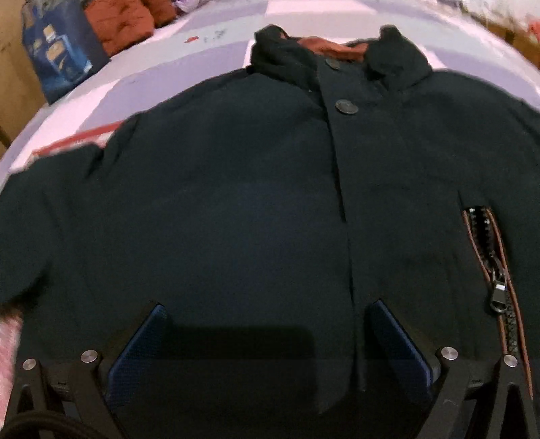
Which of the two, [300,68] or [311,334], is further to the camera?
[300,68]

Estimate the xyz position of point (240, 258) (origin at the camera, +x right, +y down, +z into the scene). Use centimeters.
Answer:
(-1.3, 1.8, 11.3)

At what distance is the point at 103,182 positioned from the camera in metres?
0.153

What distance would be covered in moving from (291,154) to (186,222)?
84mm

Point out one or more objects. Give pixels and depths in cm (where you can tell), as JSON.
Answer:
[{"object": "dark jacket", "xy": [236, 202], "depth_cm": 13.1}, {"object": "collar", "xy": [337, 50]}, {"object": "buttoned placket", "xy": [341, 162], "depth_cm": 13.8}]

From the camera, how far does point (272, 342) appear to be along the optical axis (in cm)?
9.2

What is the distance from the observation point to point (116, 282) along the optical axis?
113mm

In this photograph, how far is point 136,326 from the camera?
7.6cm

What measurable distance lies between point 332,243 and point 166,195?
0.369ft

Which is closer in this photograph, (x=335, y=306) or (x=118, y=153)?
(x=335, y=306)

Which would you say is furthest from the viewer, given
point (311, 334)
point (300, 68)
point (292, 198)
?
point (300, 68)

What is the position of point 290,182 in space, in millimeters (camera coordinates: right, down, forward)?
(16, -26, 136)

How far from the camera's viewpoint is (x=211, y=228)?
0.124 meters

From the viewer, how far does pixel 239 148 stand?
0.496 ft

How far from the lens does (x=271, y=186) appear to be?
0.135m

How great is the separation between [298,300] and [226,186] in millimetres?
83

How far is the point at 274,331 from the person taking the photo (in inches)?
3.74

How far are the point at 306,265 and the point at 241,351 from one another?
5.4cm
